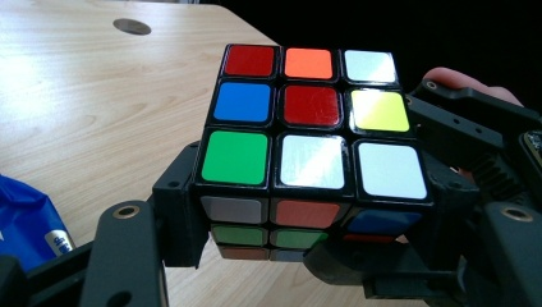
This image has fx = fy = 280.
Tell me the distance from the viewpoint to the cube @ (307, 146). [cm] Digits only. 7.1
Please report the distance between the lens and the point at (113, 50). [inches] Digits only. 13.2
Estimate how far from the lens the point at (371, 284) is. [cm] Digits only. 9.2
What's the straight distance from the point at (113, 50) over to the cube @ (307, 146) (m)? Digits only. 0.356
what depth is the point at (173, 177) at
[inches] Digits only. 2.9
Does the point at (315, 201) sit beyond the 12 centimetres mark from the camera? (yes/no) No
